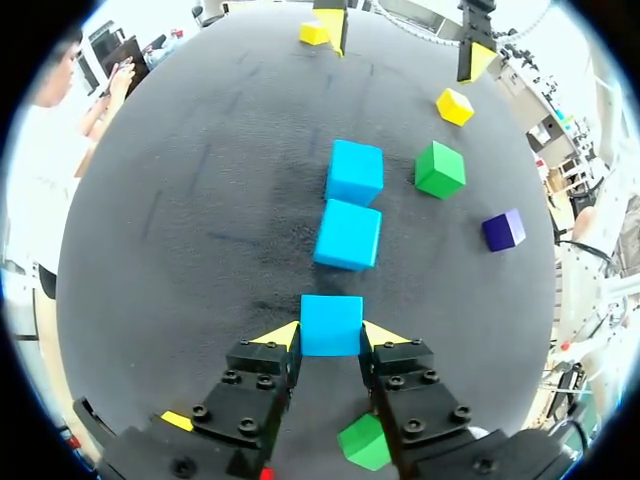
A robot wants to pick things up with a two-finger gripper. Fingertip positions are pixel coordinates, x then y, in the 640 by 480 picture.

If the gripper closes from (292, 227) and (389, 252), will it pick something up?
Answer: Yes

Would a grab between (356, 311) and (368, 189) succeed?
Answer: No

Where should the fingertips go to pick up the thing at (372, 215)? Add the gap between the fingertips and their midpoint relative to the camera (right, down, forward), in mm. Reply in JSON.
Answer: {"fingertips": [[299, 231], [382, 251]], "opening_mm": 54, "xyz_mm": [8, -2, 128]}

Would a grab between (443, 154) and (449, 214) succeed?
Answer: Yes

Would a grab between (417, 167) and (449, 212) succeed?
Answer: No

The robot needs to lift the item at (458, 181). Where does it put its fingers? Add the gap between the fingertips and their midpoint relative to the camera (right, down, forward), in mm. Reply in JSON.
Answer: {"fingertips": [[395, 177], [465, 194]], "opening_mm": 72, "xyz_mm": [84, -46, 150]}

